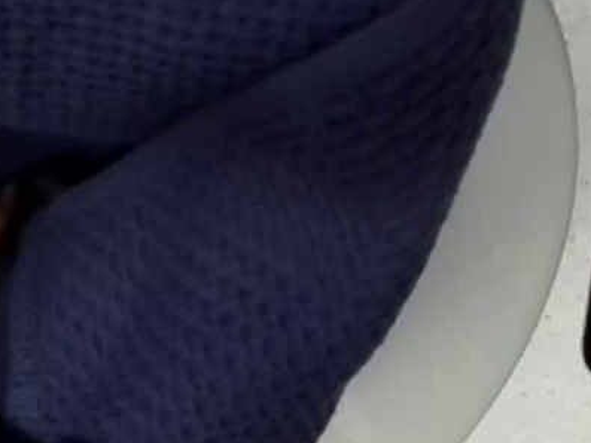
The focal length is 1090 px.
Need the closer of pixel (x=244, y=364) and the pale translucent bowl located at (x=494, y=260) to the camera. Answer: pixel (x=244, y=364)
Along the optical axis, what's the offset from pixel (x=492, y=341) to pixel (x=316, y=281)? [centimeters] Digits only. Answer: -14.6
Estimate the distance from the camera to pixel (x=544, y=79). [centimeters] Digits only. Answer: 28.9
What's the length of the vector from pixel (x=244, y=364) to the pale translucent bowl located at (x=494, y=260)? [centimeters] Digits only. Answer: 14.8
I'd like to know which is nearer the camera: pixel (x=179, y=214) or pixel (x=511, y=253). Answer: pixel (x=179, y=214)
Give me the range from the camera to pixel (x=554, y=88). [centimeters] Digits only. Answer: 29.1
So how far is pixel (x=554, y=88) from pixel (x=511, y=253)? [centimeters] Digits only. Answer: 4.5
